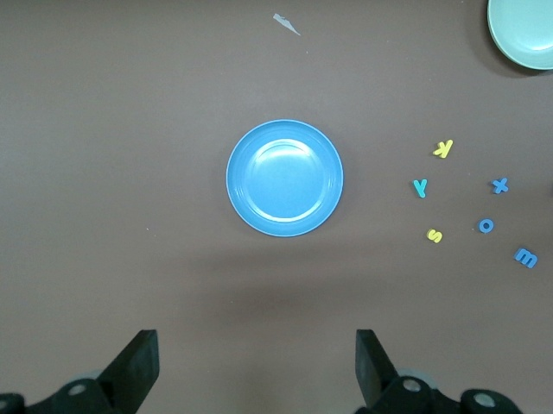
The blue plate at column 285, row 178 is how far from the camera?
about 22.9in
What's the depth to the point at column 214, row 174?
about 23.2in
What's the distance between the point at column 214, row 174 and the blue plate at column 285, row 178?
about 4.9in
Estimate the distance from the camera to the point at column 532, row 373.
about 24.7in
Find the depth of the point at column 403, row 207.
about 23.3in
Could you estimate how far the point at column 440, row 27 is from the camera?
about 21.9in
